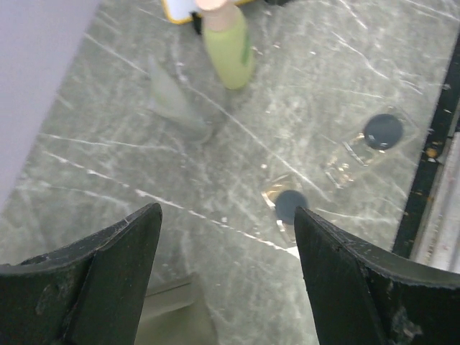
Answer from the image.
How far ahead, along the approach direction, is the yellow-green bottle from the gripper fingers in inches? Around 12.6 in
